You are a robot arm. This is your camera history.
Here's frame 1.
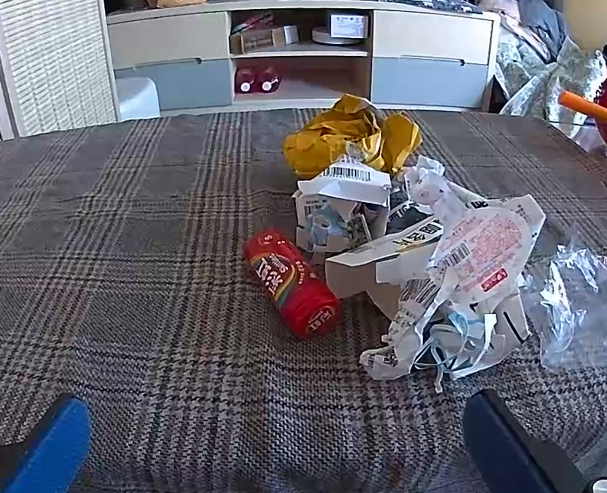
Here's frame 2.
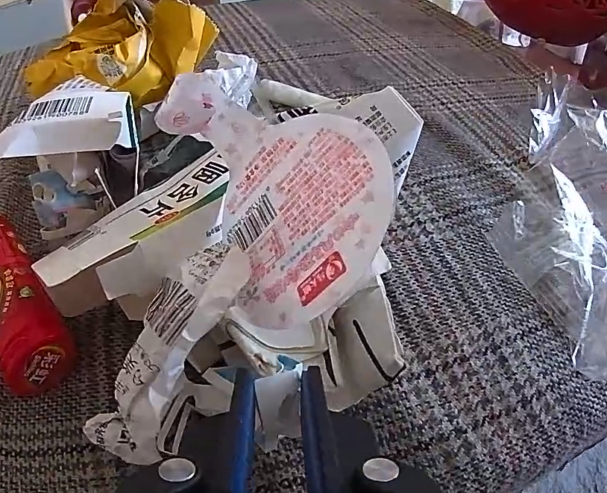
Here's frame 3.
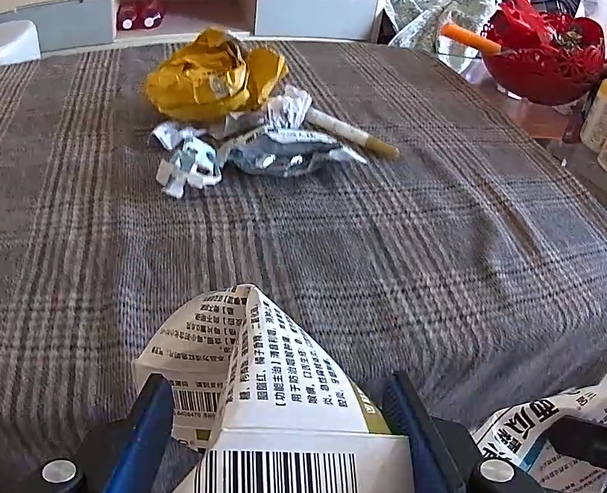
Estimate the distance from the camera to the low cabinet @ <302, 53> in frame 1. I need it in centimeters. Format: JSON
{"answer_cm": 156.5}
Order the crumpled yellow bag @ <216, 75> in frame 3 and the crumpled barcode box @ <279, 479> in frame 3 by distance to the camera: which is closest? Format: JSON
{"answer": "crumpled barcode box"}
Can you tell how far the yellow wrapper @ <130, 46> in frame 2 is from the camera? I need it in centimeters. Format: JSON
{"answer_cm": 22.2}
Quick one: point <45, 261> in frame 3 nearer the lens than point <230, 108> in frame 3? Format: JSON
{"answer": true}
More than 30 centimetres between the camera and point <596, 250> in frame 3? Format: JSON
{"answer": true}
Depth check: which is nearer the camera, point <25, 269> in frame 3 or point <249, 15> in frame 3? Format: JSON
{"answer": "point <25, 269> in frame 3"}
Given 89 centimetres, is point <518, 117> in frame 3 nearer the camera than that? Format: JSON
{"answer": true}
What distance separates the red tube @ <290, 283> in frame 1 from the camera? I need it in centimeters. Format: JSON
{"answer_cm": 29.9}
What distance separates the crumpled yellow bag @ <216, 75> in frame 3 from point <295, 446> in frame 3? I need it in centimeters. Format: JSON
{"answer_cm": 34.4}
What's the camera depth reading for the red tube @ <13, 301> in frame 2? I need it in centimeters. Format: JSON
{"answer_cm": 15.3}
